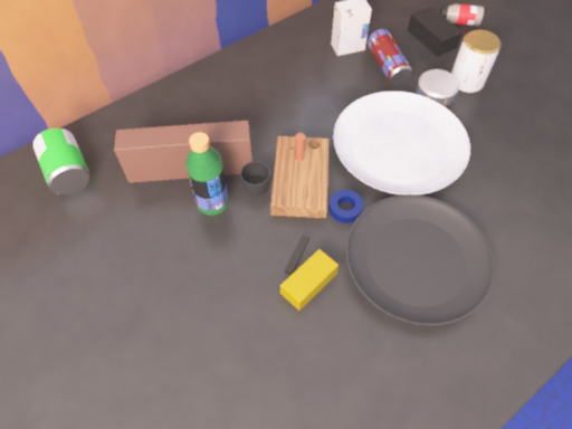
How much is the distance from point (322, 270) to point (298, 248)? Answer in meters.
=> 0.07
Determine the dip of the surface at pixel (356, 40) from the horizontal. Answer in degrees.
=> 90
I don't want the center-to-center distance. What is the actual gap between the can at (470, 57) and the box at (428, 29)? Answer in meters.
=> 0.06
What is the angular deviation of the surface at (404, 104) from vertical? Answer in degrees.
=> 67
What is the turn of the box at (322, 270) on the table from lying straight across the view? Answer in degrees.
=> 46
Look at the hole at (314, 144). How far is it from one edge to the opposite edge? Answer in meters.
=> 0.02
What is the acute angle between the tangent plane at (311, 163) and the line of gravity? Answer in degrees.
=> 90
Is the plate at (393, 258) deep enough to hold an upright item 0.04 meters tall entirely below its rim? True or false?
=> False.
